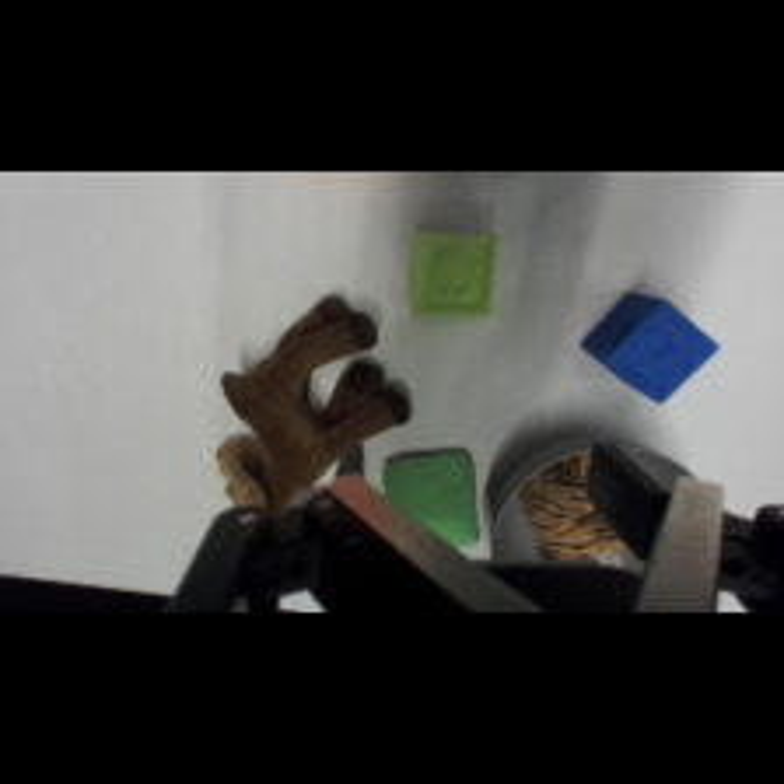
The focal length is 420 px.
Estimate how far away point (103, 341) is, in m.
0.369
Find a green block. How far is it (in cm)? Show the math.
Position in the image: (453, 274)
Endpoints: (414, 274), (495, 274)
Size in the image = 495 - 414 = 81 px
Actual size ≈ 5.6 cm
Distance = focal length · actual size / size in the image = 420 · 5.6 / 81 = 29.0 cm
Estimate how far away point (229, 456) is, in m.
0.375
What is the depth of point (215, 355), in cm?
36.9
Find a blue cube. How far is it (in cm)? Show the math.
Position in the image: (649, 344)
Endpoints: (614, 314), (687, 379)
Size in the image = √((687 - 614)² + (379 - 314)²) = 98 px
Actual size ≈ 6.9 cm
Distance = focal length · actual size / size in the image = 420 · 6.9 / 98 = 29.6 cm
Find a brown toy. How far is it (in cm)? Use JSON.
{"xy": [295, 446], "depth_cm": 33.6}
